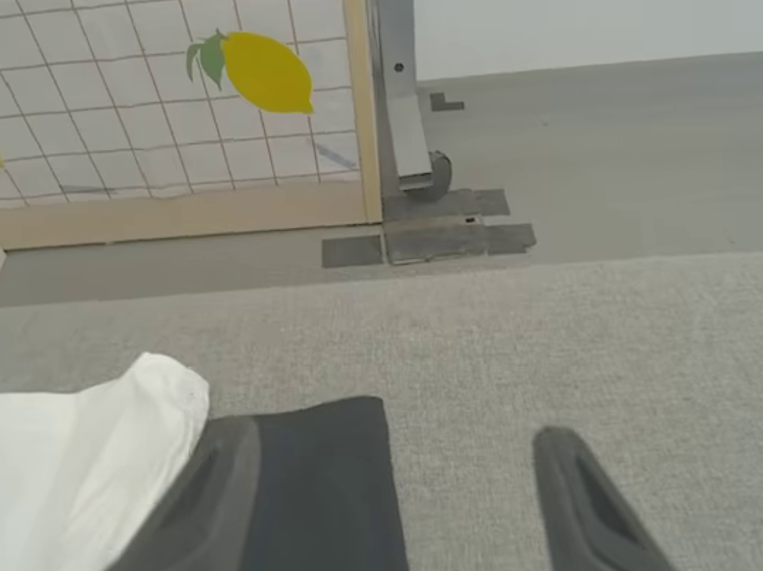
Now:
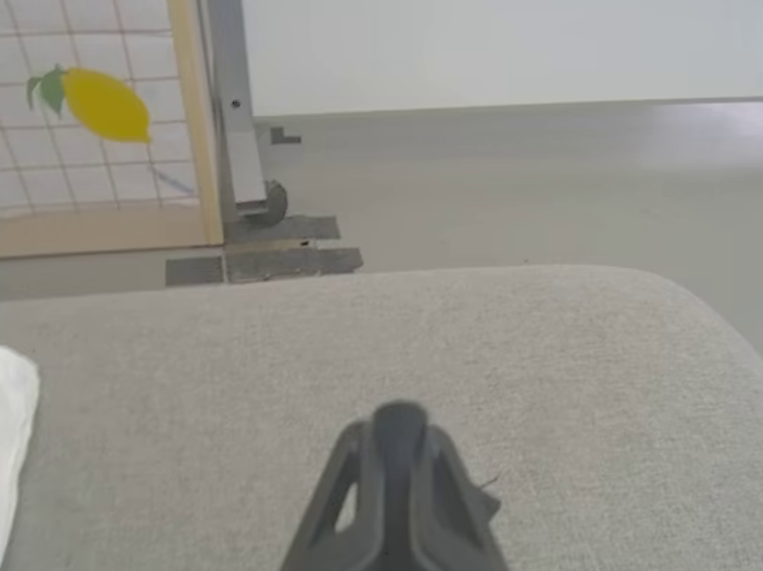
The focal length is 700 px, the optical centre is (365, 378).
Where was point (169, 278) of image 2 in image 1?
[326, 259]
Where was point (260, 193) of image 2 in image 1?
[424, 165]
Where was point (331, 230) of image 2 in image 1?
[498, 205]
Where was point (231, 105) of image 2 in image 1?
[394, 69]
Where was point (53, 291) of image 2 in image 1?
[207, 273]
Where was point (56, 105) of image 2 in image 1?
[215, 74]
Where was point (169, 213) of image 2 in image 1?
[327, 188]
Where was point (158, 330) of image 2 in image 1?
[351, 335]
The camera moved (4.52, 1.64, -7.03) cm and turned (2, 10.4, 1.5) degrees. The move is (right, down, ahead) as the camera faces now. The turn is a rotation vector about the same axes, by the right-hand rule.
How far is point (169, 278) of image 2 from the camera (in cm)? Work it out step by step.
Match in image 1: (326, 259)
Lens distortion: small
Corrected for the turn = (326, 259) rotated by (-2, -10.4, -1.5) degrees = (193, 284)
Disparity in x = 193 − 169 = 24 px
Pixels from centre = 193 − 365 = -172 px
Depth = (focal length × move right − pixels from centre × move ahead) / disparity = (700 × 4.52 − (-172) × (-7.03)) / 24 = (3164 − 1209.16) / 24 = 1954.84 / 24 = 81.5 cm
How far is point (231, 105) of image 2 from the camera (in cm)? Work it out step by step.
Match in image 1: (394, 69)
Lens distortion: small
Corrected for the turn = (394, 69) rotated by (-2, -10.4, -1.5) degrees = (259, 96)
Disparity in x = 259 − 231 = 28 px
Pixels from centre = 259 − 365 = -106 px
Depth = (focal length × move right − pixels from centre × move ahead) / disparity = (700 × 4.52 − (-106) × (-7.03)) / 28 = (3164 − 745.18) / 28 = 2418.82 / 28 = 86.4 cm
